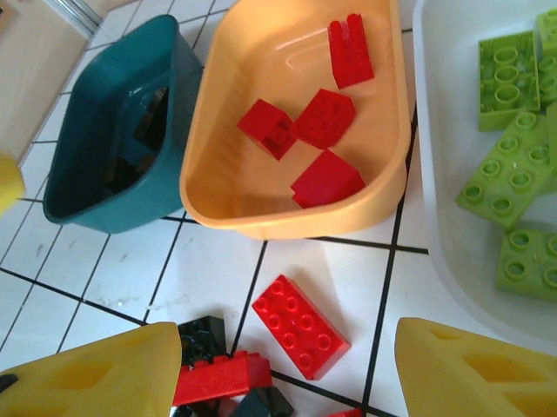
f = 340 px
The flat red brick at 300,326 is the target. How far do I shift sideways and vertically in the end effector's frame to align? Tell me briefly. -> You'd move 1.2 centimetres right and 8.6 centimetres down.
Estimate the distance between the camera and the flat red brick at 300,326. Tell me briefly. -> 21.3 centimetres or so.
